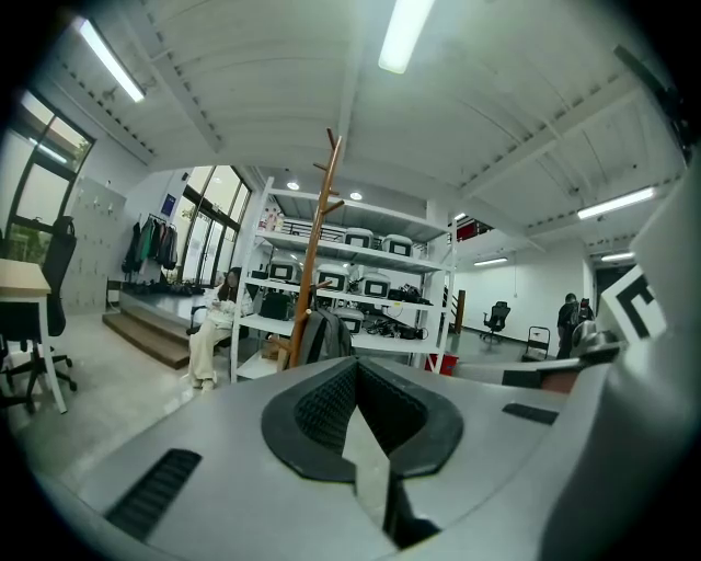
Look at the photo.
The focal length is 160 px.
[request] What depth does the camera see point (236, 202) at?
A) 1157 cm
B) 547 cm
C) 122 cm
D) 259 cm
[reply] B
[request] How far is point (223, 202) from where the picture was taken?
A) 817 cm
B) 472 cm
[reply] B
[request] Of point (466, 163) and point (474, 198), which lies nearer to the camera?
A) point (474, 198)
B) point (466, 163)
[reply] B
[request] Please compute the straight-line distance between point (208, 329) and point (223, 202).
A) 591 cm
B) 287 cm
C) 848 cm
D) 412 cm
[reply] A
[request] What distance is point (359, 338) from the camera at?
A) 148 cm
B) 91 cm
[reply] A
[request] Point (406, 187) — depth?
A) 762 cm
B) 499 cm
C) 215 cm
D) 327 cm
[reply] C
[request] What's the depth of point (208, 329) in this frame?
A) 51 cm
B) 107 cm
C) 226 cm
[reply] B
